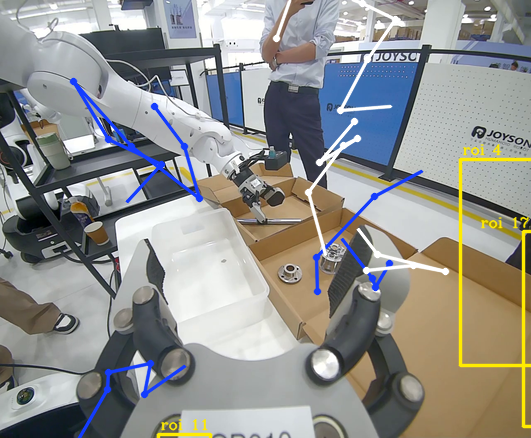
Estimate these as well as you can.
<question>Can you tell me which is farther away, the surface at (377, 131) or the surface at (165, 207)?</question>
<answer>surface at (377, 131)</answer>
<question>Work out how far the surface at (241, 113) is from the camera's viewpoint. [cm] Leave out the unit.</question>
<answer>356.9</answer>
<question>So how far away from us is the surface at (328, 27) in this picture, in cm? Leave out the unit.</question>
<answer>90.4</answer>
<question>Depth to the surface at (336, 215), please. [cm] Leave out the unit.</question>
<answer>57.4</answer>
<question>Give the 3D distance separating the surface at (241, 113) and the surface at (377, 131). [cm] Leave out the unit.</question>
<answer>245.3</answer>
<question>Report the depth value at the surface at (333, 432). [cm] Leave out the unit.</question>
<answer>4.4</answer>
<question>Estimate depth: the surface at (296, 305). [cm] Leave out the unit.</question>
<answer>40.7</answer>
